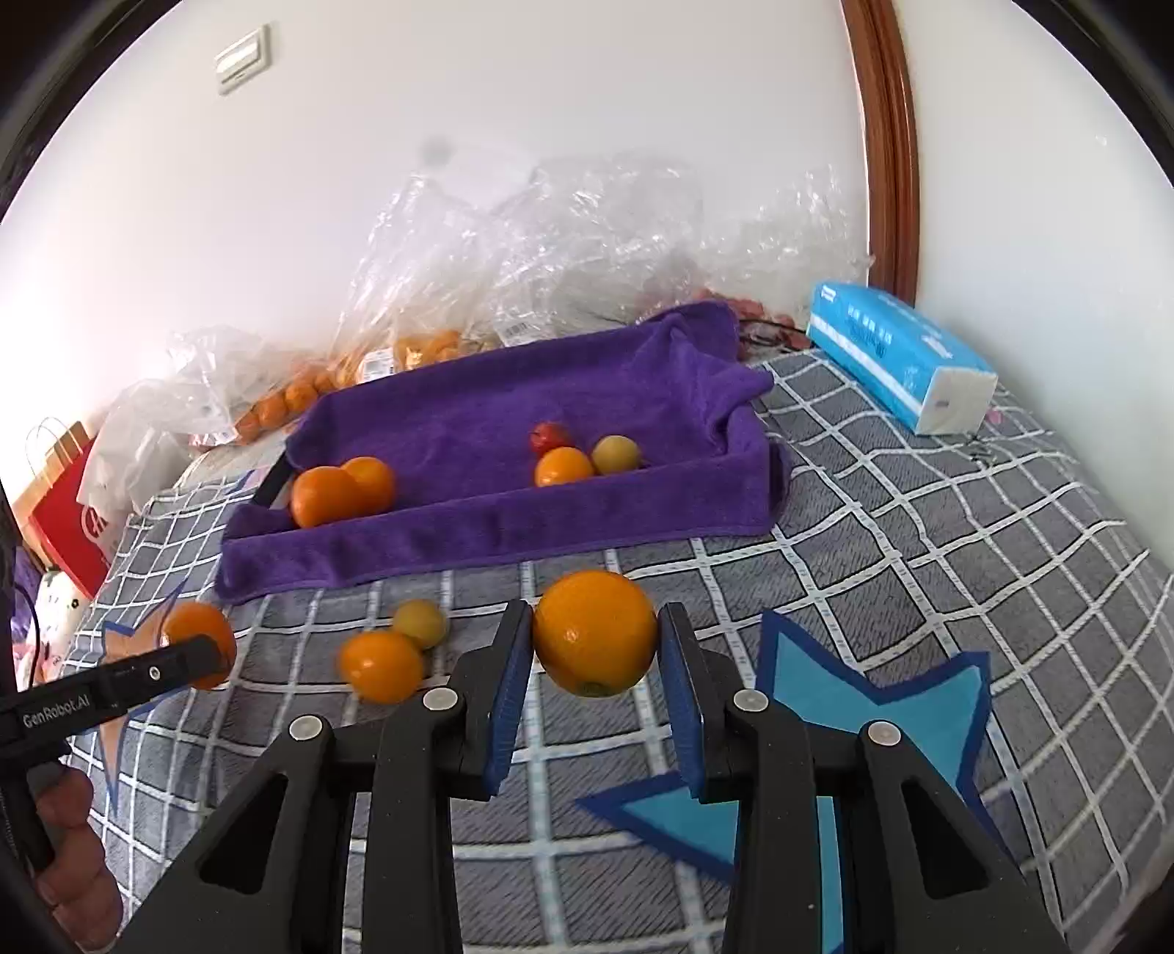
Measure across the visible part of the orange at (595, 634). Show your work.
Real span ≈ 3.3 cm
Edges: (595, 569), (595, 696)
Span in pixels = 696 - 569 = 127 px
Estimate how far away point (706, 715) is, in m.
0.074
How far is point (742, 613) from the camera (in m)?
0.183
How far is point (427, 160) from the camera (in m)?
0.376
